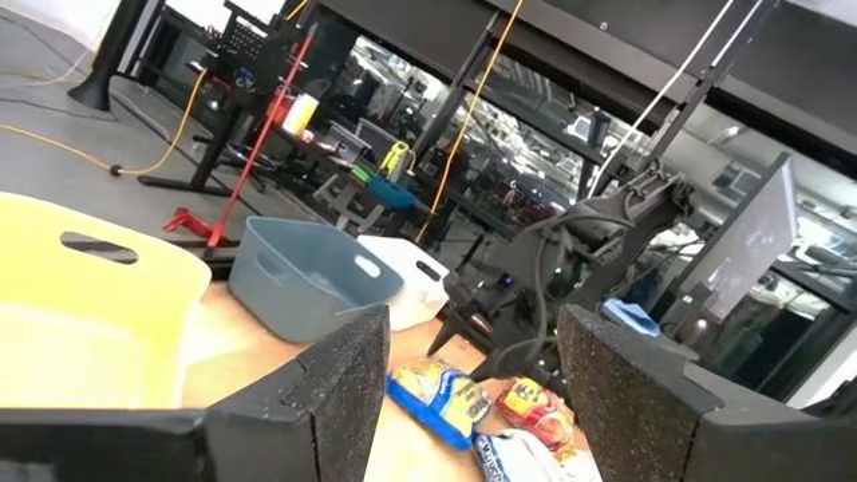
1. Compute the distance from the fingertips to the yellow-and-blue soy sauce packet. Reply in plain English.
Close to 40.8cm.
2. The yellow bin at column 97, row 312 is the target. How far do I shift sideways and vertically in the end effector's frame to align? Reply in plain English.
The gripper should go 26.2cm left and 10.2cm down.
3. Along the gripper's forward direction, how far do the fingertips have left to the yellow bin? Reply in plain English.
Approx. 18.7cm.
